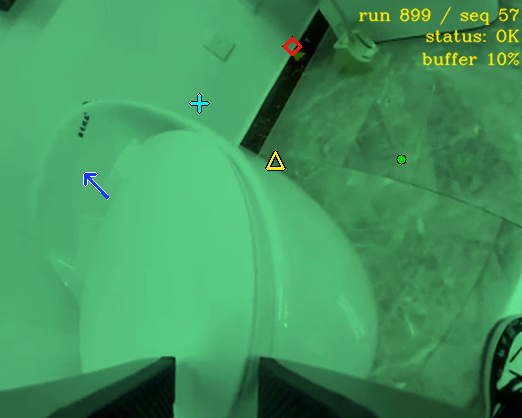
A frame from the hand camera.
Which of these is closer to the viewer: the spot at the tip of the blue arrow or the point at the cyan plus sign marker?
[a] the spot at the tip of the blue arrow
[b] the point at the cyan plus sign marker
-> a
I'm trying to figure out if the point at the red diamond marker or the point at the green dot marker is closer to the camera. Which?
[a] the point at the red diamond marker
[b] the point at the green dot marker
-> b
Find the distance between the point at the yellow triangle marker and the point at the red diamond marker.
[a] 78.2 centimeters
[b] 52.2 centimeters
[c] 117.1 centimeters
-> b
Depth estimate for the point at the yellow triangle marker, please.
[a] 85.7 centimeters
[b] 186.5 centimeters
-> a
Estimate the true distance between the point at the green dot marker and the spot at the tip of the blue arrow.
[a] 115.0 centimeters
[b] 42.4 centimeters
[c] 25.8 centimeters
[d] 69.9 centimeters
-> d
